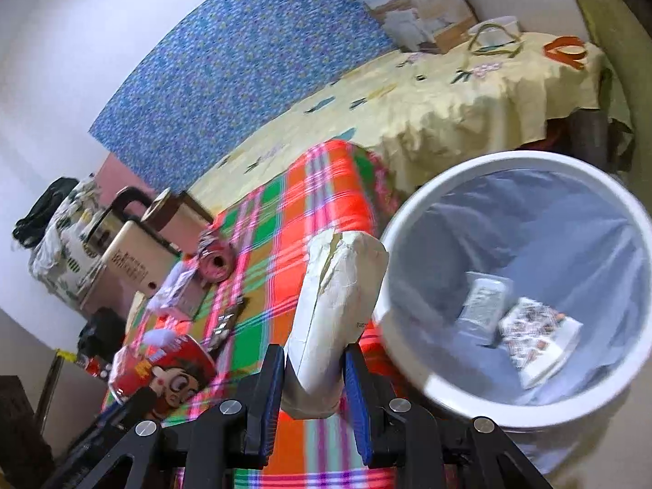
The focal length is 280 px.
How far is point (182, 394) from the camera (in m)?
0.197
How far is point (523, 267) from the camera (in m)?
0.236
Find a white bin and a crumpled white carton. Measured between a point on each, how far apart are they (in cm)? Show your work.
White bin: at (518, 159), depth: about 18.5 cm
Crumpled white carton: at (340, 291), depth: about 10.6 cm
Gap in the image plane: about 21.6 cm
Depth gap = 18.5 - 10.6 = 7.9 cm
Distance = sqrt(gap in the image plane^2 + depth gap^2) = sqrt(21.6^2 + 7.9^2) = 23.0 cm
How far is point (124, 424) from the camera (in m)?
0.141
